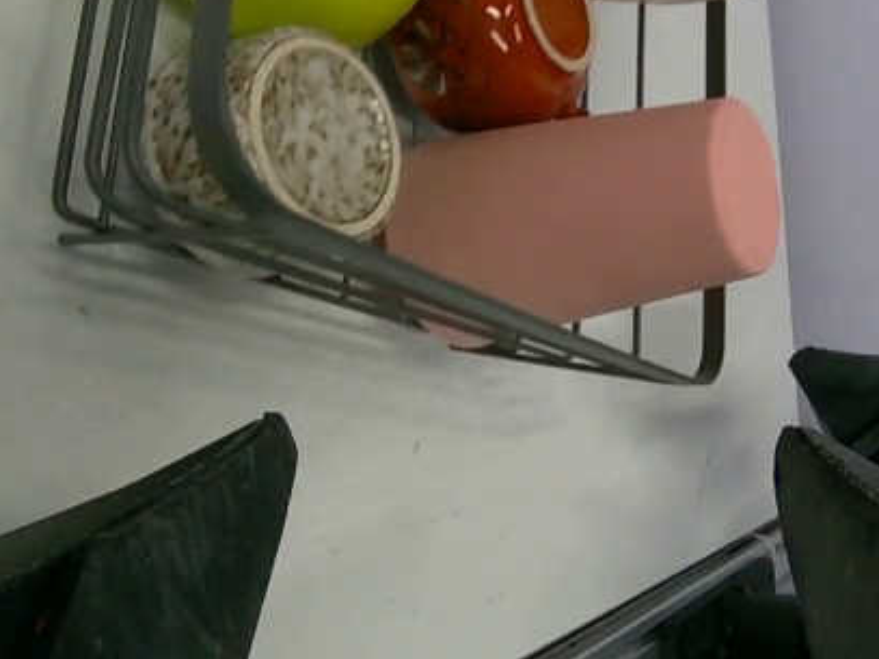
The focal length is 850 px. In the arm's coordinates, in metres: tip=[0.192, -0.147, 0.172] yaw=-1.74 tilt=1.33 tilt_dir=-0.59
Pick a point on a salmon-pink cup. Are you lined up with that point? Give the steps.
Salmon-pink cup: at (590, 214)
Where the gripper would land, going straight down: (49, 459)
Error right in the image: about 0.098 m
Error up in the image: about 0.081 m
Image right, in the arm's axes = (cos(yaw), sin(yaw)) = (cos(-1.74), sin(-1.74)) = (-0.168, -0.986)
Image up, in the arm's axes = (-sin(yaw), cos(yaw)) = (0.986, -0.168)
Move = error right * image right + error up * image up = 0.098 * (-0.168, -0.986) + 0.081 * (0.986, -0.168) = (0.063, -0.110) m
New position = tip + move = (0.192, -0.147) + (0.063, -0.110) = (0.255, -0.257) m
Distance to move = sqrt(0.063^2 + (-0.110)^2) = 0.127 m
Lined up (within 0.02 m)? 0.127 >= 0.02, so no
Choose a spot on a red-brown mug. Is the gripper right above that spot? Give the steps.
Red-brown mug: at (493, 46)
Where the gripper would land, going straight down: (49, 459)
Error right in the image: about 0.098 m
Error up in the image: about 0.153 m
Image right, in the arm's axes = (cos(yaw), sin(yaw)) = (cos(-1.74), sin(-1.74)) = (-0.168, -0.986)
Image up, in the arm's axes = (-sin(yaw), cos(yaw)) = (0.986, -0.168)
Move = error right * image right + error up * image up = 0.098 * (-0.168, -0.986) + 0.153 * (0.986, -0.168) = (0.134, -0.122) m
New position = tip + move = (0.192, -0.147) + (0.134, -0.122) = (0.326, -0.269) m
Distance to move = sqrt(0.134^2 + (-0.122)^2) = 0.181 m
Lined up (within 0.02 m)? 0.181 >= 0.02, so no
